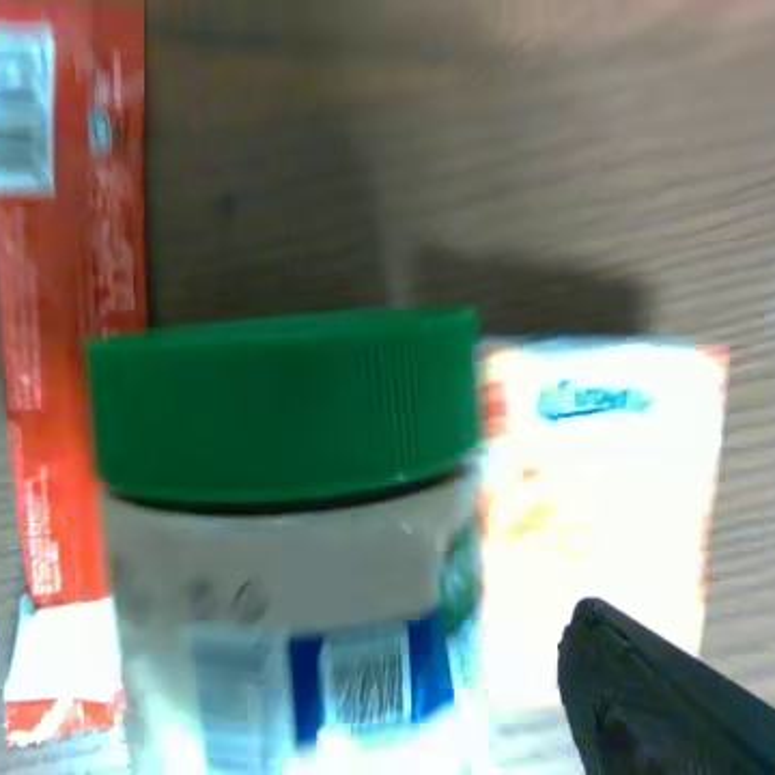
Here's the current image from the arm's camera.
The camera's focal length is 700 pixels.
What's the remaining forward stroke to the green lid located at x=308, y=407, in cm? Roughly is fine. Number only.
1
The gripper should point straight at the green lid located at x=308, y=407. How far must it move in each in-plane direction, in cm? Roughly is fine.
right 0 / up 3
